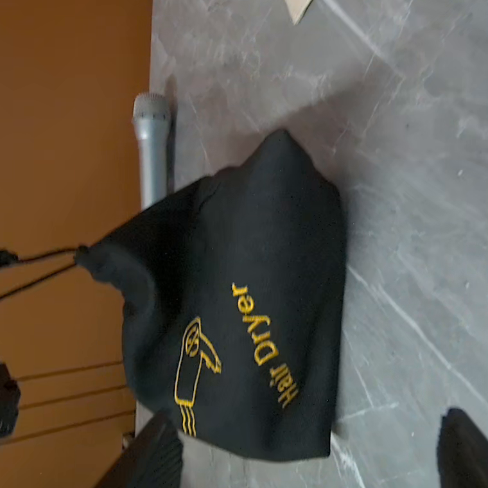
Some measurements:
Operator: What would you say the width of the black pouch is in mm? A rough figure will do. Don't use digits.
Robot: one hundred sixty-five millimetres
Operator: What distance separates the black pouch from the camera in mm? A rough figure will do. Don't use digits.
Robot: two hundred fifty-six millimetres
